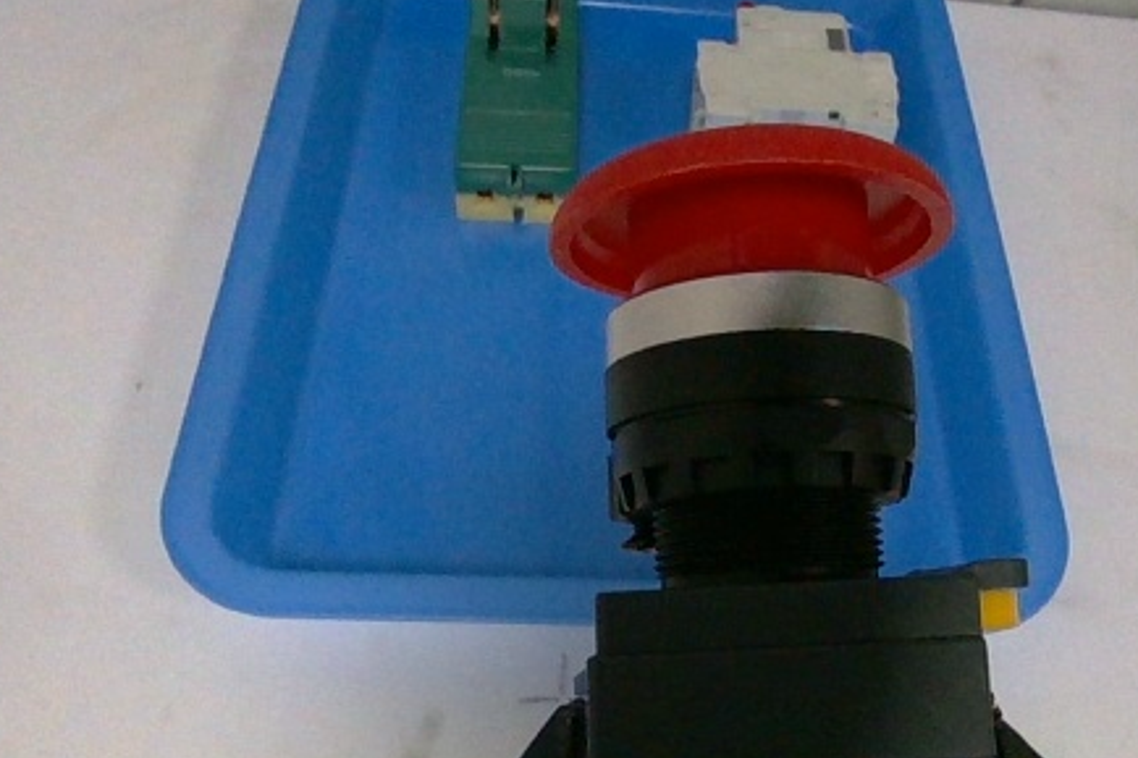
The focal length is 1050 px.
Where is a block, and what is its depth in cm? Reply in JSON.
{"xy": [798, 77], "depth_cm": 39.2}
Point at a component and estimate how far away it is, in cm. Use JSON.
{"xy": [512, 69], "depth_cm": 38.7}
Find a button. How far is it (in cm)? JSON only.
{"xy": [759, 399], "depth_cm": 8.3}
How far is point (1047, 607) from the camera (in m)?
0.337
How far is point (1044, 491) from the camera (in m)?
0.321
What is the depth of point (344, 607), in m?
0.281
